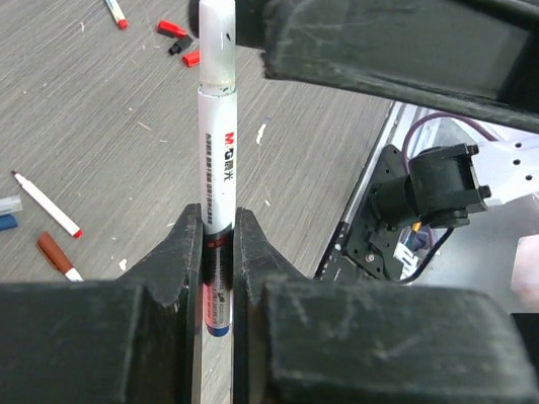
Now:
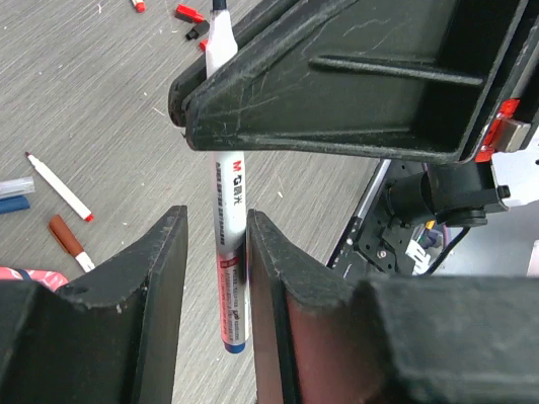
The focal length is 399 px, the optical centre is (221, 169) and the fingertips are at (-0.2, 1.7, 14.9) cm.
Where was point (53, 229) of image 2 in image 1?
[42, 246]
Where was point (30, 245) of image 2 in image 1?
[19, 264]
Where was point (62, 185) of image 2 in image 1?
[49, 203]
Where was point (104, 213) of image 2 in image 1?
[93, 228]
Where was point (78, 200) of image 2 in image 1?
[66, 217]
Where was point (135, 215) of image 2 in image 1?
[123, 229]
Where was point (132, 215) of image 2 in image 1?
[120, 229]
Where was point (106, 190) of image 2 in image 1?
[94, 206]
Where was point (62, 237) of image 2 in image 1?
[51, 254]
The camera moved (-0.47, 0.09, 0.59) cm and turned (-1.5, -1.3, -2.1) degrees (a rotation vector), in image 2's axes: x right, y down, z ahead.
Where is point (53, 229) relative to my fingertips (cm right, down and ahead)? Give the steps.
In image 1: (42, 246)
Lens distortion: small
Corrected for the turn = (42, 246) rotated by (1.5, 1.3, 2.1) degrees = (51, 228)
Parallax in x = 51 - 53 = -2 px, too small to triangulate
Estimated depth ≈ 35.9 cm
Right of the camera ≈ -15.3 cm
Down from the camera ≈ 5.4 cm
From the fingertips = (right, down, depth) - fingertips = (-15.3, 5.4, 35.9) - (-0.2, 1.7, 14.9) = (-15.1, 3.7, 21.0) cm
Would closing now pinch that exact spot? no
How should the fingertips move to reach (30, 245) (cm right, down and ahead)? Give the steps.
In image 1: (19, 264)
Lens distortion: small
Corrected for the turn = (19, 264) rotated by (1.5, 1.3, 2.1) degrees = (28, 245)
Parallax in x = 28 - 30 = -2 px, too small to triangulate
Estimated depth ≈ 35.4 cm
Right of the camera ≈ -17.1 cm
Down from the camera ≈ 6.8 cm
From the fingertips = (right, down, depth) - fingertips = (-17.1, 6.8, 35.4) - (-0.2, 1.7, 14.9) = (-16.9, 5.1, 20.5) cm
Would closing now pinch that exact spot? no
